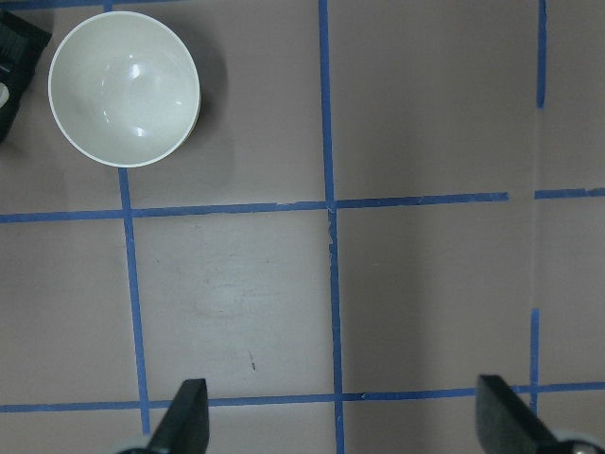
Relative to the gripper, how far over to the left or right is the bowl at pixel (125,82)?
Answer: 19.2 cm to the left
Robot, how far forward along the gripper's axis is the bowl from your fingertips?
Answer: 29.1 cm
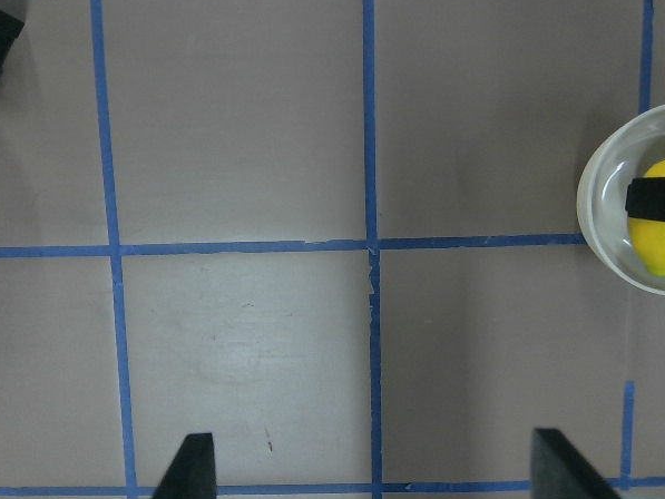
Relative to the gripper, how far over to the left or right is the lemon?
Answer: 25.3 cm to the right
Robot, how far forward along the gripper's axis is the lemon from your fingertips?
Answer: 26.9 cm
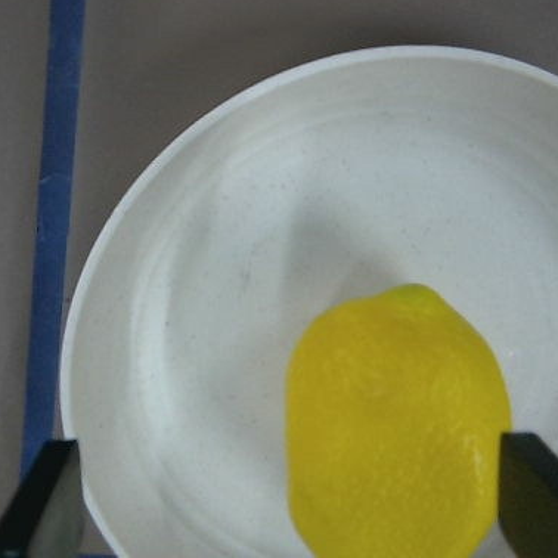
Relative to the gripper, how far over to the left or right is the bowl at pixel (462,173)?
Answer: 5.9 cm to the right
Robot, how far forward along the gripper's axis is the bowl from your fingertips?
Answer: 6.2 cm
